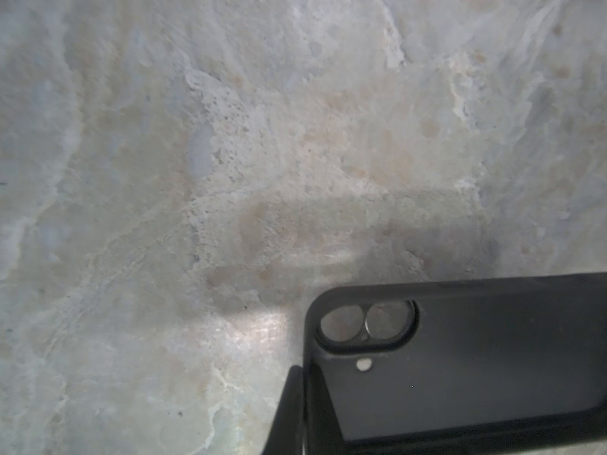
1. Please determine whether the point at (565, 441) is closer to the camera than the point at (155, 106).
no
2. Is the separation between the point at (232, 418) and the camera under 80mm?
no
3. For this image, determine the depth of the point at (235, 113).
103mm
4. Give the depth of the point at (281, 234) relative to the camera.
115mm
